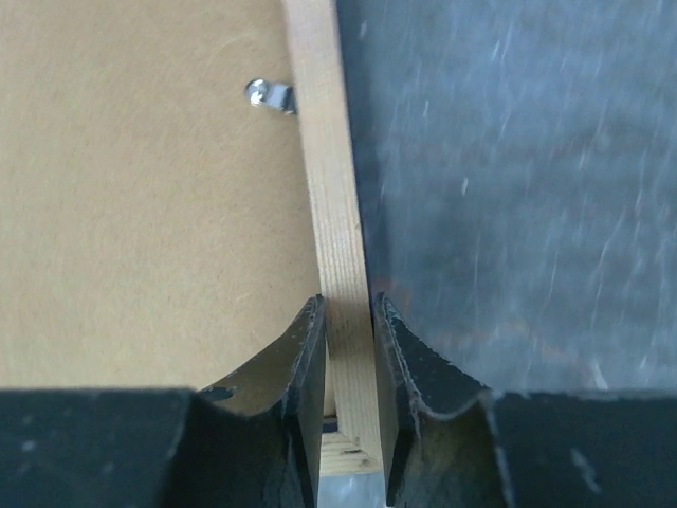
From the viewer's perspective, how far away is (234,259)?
0.533 ft

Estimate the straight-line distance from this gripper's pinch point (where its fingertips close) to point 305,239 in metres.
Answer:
0.029

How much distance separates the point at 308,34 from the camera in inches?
5.67

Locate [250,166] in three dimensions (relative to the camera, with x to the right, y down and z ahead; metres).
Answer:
(-0.030, -0.030, 0.159)

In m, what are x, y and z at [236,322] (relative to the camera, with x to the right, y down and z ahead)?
(-0.036, 0.024, 0.164)

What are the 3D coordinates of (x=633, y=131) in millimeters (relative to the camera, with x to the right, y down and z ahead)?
(96, -40, 145)

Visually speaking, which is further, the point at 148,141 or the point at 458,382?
the point at 148,141

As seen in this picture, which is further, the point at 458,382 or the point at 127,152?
the point at 127,152

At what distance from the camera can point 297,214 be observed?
0.158 meters

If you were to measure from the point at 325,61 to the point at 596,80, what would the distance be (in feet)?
0.288

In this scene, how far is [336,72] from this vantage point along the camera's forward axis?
0.473ft

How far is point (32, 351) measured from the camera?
17.2cm

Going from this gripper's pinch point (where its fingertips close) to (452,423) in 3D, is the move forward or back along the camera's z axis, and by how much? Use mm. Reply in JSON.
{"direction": "back", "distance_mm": 108}

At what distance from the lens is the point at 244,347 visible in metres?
0.164

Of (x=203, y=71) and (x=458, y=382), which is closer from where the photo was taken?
(x=458, y=382)

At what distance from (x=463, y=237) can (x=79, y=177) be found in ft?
0.444

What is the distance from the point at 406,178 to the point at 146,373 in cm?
11.7

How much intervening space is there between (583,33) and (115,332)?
0.190 metres

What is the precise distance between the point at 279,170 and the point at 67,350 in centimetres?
10.3

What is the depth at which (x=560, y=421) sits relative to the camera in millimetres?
32

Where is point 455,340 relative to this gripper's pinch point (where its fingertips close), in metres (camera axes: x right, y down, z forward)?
(0.036, 0.013, 0.007)

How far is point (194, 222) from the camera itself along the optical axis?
16.3 cm

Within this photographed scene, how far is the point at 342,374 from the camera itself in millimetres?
148

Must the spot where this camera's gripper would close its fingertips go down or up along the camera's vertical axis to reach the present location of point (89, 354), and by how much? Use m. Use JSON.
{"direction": "down", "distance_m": 0.019}

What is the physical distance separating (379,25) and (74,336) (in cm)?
15.3
